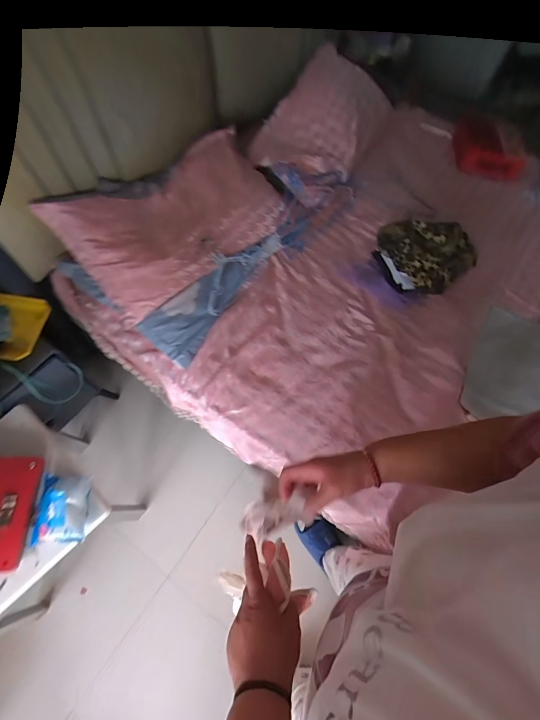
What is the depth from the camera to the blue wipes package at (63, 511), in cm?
75.2
